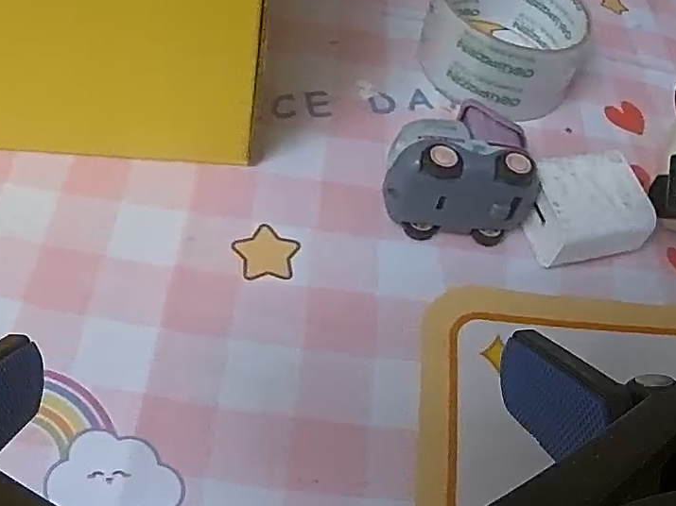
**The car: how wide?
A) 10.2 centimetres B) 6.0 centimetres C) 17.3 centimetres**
B

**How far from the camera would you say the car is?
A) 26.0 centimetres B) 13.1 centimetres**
A

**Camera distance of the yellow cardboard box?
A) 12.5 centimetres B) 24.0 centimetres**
B

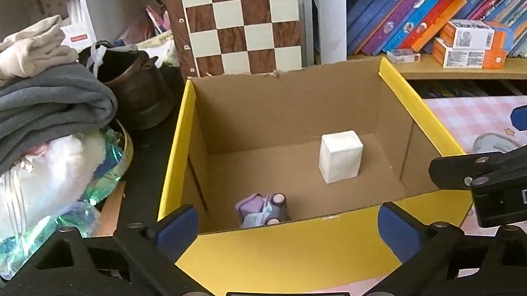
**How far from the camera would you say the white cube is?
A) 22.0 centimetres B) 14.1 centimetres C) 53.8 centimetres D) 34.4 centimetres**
D

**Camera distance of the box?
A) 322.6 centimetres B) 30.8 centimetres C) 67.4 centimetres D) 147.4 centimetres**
B

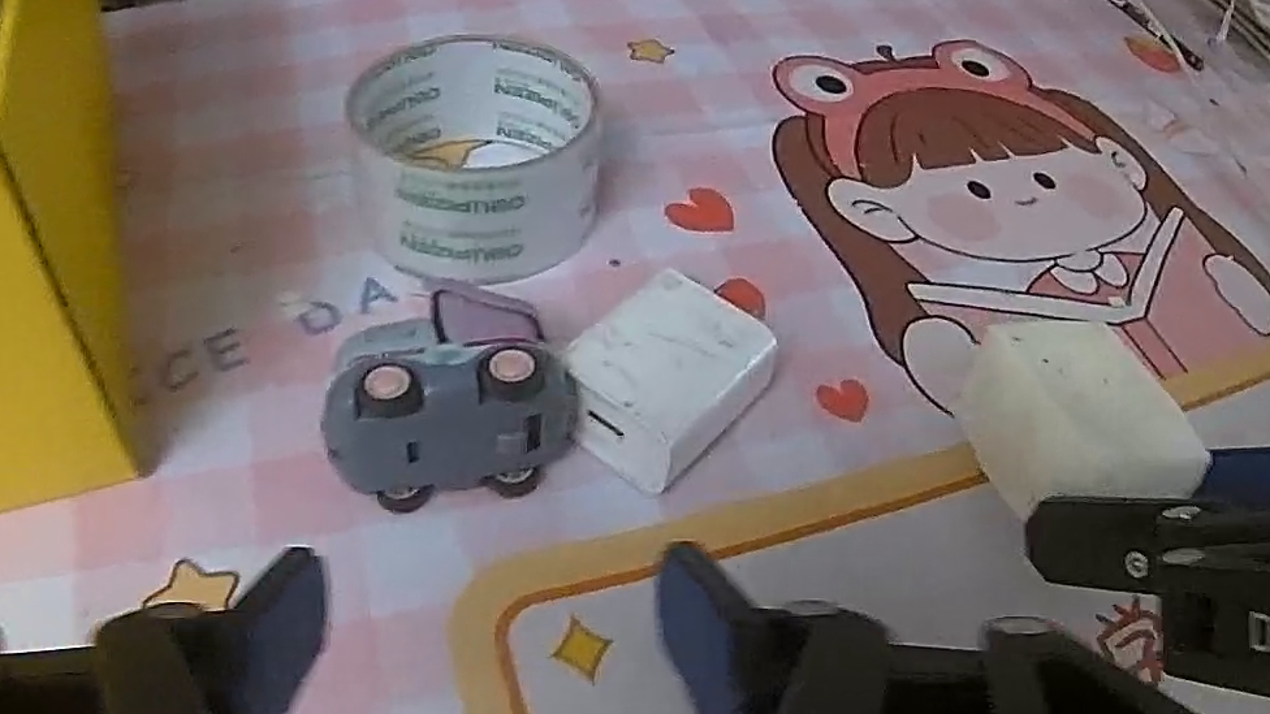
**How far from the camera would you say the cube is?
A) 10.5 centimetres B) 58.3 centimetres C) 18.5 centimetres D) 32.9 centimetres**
C

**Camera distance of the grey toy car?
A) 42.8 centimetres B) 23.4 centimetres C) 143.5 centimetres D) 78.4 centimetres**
B

